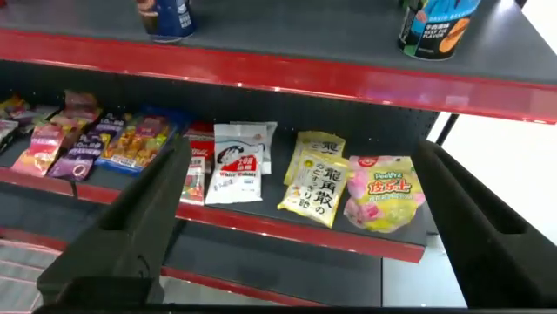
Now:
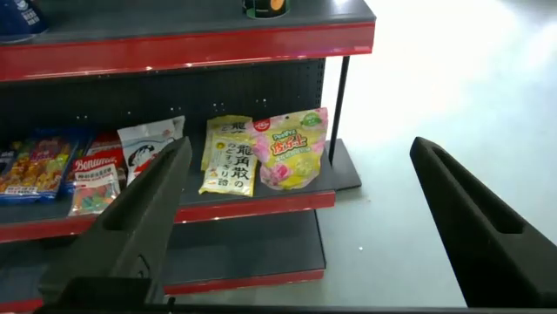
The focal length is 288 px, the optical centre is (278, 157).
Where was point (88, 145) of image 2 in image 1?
[184, 130]
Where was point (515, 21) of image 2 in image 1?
out of view
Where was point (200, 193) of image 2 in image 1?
[278, 208]
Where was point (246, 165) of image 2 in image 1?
[332, 191]
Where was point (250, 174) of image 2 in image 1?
[333, 202]
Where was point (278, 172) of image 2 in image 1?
[367, 211]
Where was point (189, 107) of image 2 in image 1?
[285, 115]
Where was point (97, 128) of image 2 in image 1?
[195, 116]
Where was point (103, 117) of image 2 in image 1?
[203, 107]
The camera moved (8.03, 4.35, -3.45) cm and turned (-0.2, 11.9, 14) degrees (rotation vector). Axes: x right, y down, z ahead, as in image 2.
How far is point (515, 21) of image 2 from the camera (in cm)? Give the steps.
Match in image 1: out of view, so can't triangulate
Depth ≈ 239.9 cm
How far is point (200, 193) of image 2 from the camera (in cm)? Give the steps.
Match in image 1: (278, 208)
Lens distortion: small
With the camera's turn undone = (278, 208) rotated by (0.2, -11.9, -14) degrees = (231, 214)
Parallax in x = 231 - 200 = 31 px
Pixels from centre = 231 - 278 = -47 px
Depth = (focal length * move right - pixels from centre * move ahead) / parallax = (288 * 8.03 - (-47) * (-3.45)) / 31 = (2312.64 - 162.15) / 31 = 2150.49 / 31 = 69.4 cm
